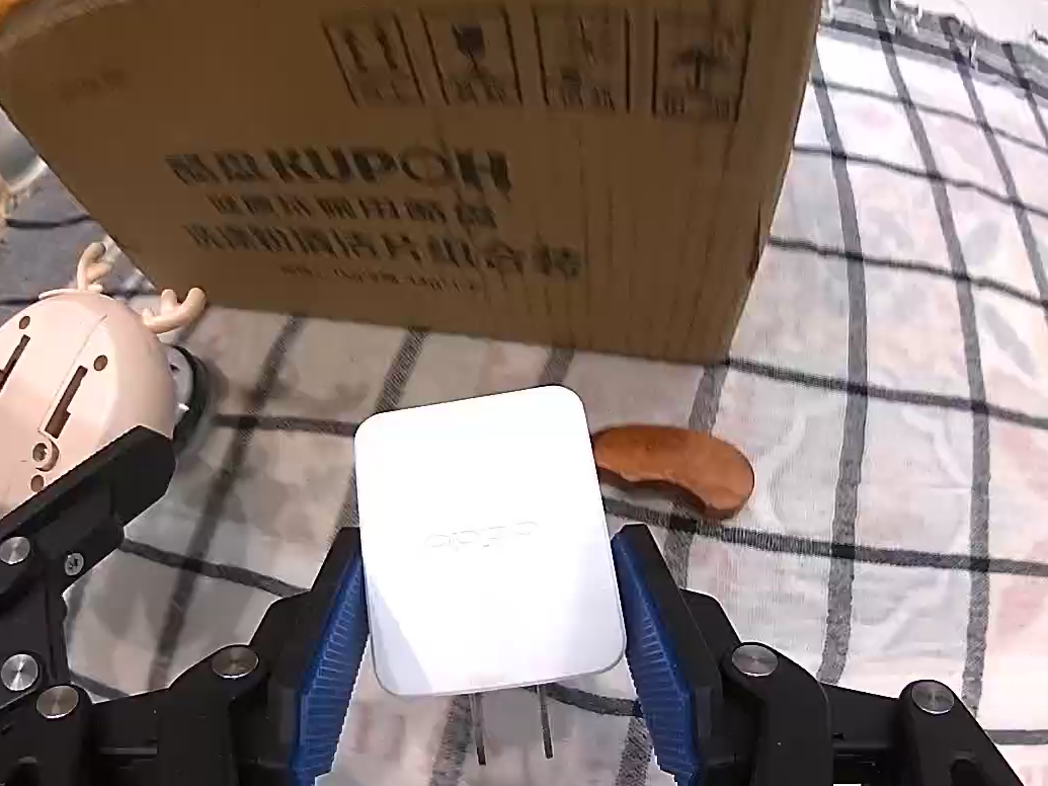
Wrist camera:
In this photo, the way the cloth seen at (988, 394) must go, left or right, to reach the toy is left.
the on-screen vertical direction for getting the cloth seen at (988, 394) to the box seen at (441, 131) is up
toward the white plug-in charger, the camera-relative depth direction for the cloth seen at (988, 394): closer
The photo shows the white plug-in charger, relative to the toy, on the right.
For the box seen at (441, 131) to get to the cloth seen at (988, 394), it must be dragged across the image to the right.
